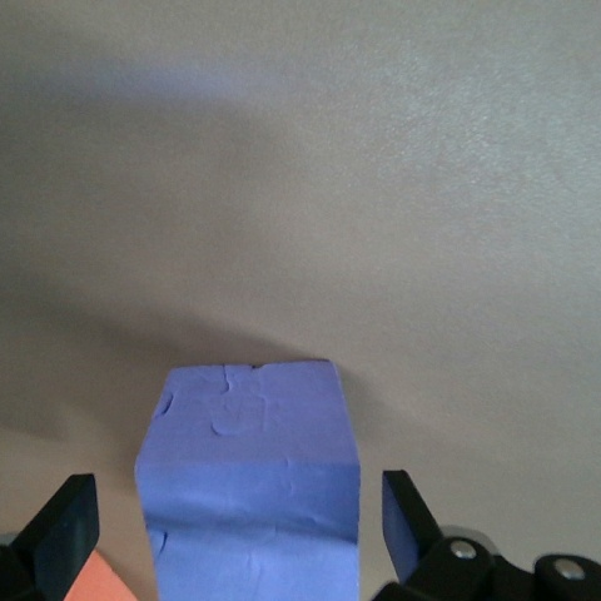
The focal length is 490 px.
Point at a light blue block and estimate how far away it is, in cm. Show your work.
Position in the image: (249, 462)
Opposite edges: (137, 480), (358, 480)
Size in the image = 358 - 137 = 221 px
Real size ≈ 5.7 cm
Depth = focal length * real size / size in the image = 490 * 5.7 / 221 = 12.6 cm
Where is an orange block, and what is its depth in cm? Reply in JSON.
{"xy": [97, 582], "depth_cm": 20.3}
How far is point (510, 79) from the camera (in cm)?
14.6
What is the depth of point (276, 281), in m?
0.17
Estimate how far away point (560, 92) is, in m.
0.15
